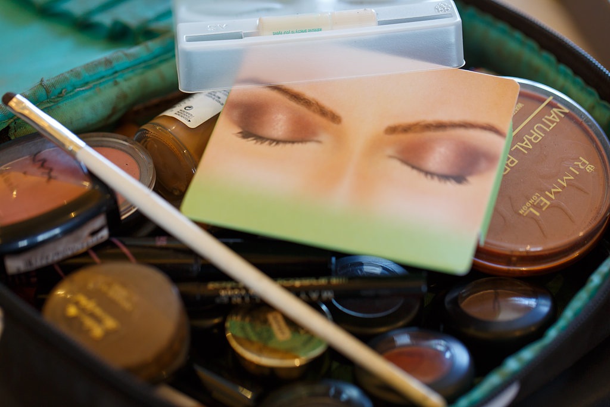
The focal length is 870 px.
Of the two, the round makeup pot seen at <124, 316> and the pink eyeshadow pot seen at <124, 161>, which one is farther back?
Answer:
the pink eyeshadow pot
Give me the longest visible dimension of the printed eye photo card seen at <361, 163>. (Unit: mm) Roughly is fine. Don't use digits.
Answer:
ninety-three millimetres
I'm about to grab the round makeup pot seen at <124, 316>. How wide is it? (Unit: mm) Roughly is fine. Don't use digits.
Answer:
thirty-seven millimetres
